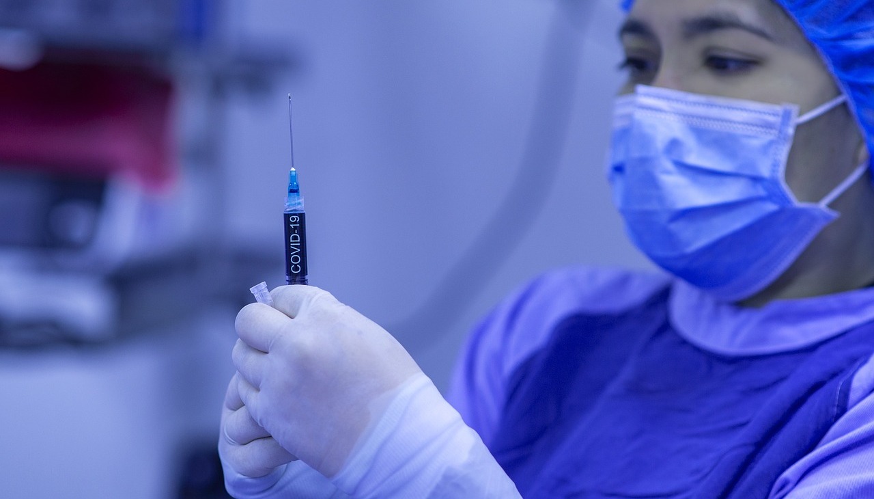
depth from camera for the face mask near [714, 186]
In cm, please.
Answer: 79.7 cm
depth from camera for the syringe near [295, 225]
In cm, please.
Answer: 67.3 cm
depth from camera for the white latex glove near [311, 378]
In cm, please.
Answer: 65.4 cm
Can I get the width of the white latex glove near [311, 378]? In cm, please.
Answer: 9.8 cm
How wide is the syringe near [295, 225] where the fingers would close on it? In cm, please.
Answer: 1.0 cm
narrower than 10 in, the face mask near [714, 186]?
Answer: Yep
